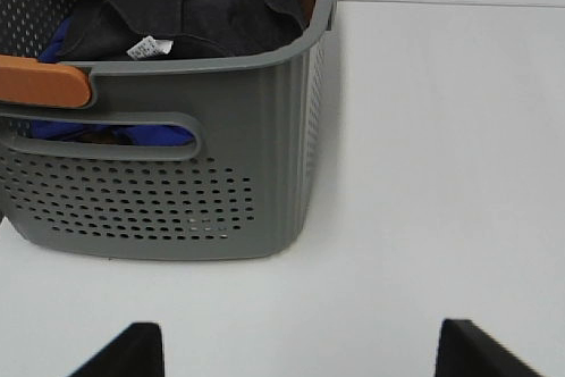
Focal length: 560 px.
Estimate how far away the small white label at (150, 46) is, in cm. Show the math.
Real span ≈ 3.8 cm
Edge pixels: (127, 51), (173, 42)
Span in the image = √((173 − 127)² + (51 − 42)²) = 47 px
Depth = focal length × real span / span in the image = 560 × 3.8 / 47 = 45.3 cm
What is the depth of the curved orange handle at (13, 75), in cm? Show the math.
Real span ≈ 2.5 cm
Edge pixels: (10, 102), (16, 57)
Span in the image = √((16 − 10)² + (102 − 57)²) = 45 px
Depth = focal length × real span / span in the image = 560 × 2.5 / 45 = 31.1 cm
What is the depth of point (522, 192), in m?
0.485
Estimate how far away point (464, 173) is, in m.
0.499
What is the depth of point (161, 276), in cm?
42.5
